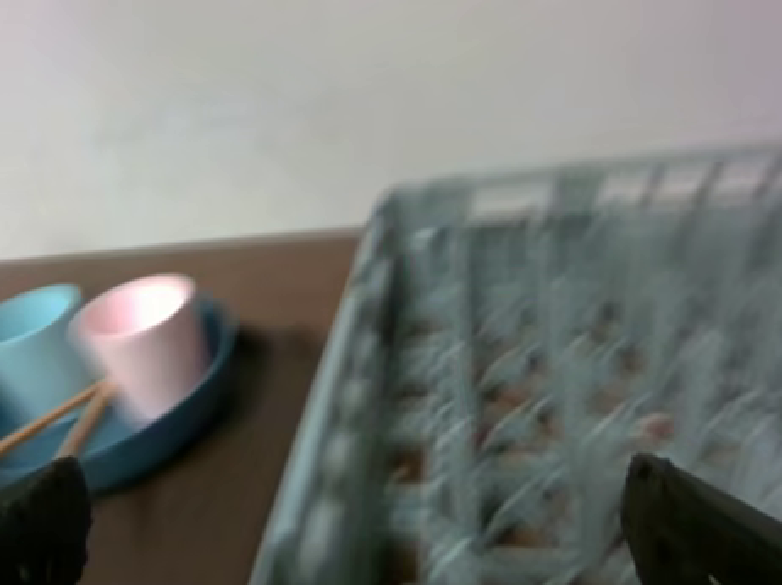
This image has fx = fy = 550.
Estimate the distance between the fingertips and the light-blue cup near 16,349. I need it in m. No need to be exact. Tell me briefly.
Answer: About 0.33 m straight-line.
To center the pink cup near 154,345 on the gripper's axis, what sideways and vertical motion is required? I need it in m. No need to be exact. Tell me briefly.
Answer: It's 0.12 m left and 0.09 m down.
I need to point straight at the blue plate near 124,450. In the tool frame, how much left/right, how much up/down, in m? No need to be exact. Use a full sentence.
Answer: It's 0.13 m left and 0.14 m down in the gripper's frame.
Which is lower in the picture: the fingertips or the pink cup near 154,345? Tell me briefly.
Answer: The fingertips are lower in the picture.
